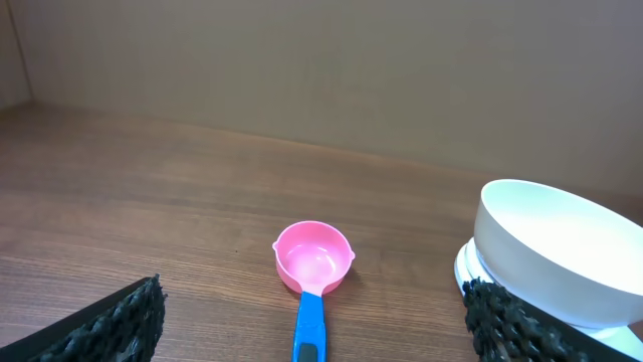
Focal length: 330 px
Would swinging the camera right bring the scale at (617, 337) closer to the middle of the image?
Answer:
Yes.
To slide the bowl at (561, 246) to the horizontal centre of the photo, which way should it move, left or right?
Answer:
Left.
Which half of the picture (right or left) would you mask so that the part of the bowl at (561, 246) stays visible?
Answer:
Left.
